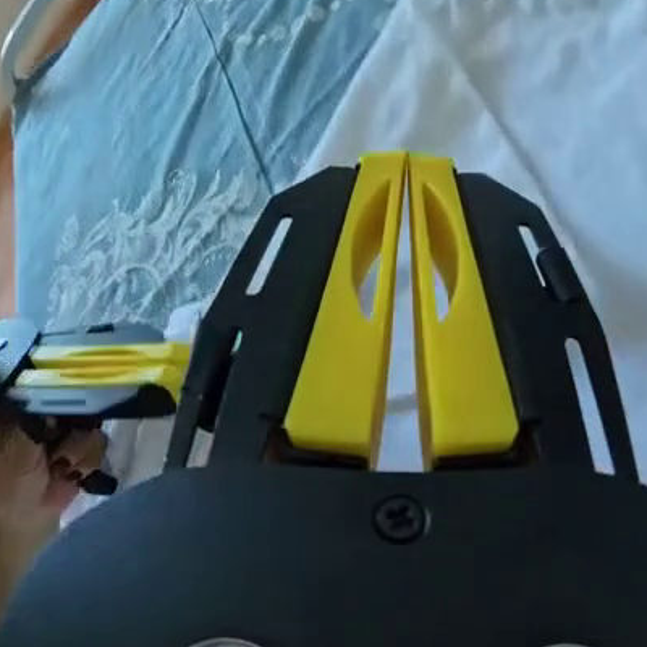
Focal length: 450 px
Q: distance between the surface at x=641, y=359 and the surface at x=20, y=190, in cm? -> 93.0cm.
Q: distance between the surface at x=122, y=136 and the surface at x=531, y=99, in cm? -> 49.4cm.
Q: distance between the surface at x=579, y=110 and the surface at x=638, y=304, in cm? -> 10.7cm.
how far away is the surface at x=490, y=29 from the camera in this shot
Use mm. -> 221mm.
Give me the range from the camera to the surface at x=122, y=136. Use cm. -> 51.3cm.
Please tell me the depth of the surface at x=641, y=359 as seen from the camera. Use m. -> 0.180m.
